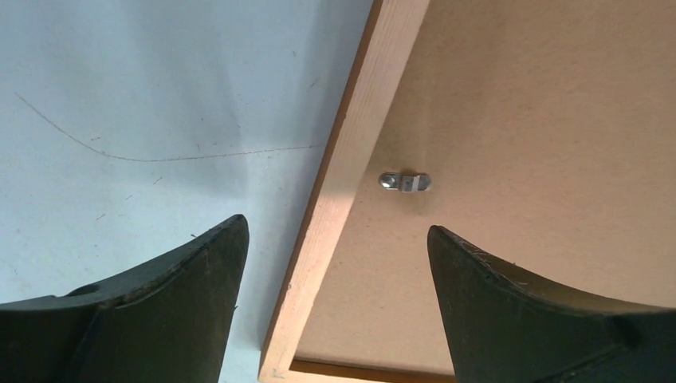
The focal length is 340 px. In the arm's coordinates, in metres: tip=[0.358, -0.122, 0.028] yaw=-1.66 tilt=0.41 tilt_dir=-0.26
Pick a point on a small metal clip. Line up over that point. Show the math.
Small metal clip: at (411, 183)
Spot straight below the gripper: (335, 225)
Offset right in the picture: about 0.036 m
Offset up in the picture: about 0.017 m
Picture right, in the arm's axes = (cos(yaw), sin(yaw)) = (cos(-1.66), sin(-1.66)) = (-0.089, -0.996)
Picture up, in the arm's axes = (-sin(yaw), cos(yaw)) = (0.996, -0.089)
Move = offset right * picture right + offset up * picture up = 0.036 * (-0.089, -0.996) + 0.017 * (0.996, -0.089) = (0.014, -0.037) m
New position = tip + move = (0.358, -0.122) + (0.014, -0.037) = (0.372, -0.159) m
Distance to move = sqrt(0.014^2 + (-0.037)^2) = 0.040 m
Lined up before moving (within 0.02 m)? 0.040 >= 0.02, so no
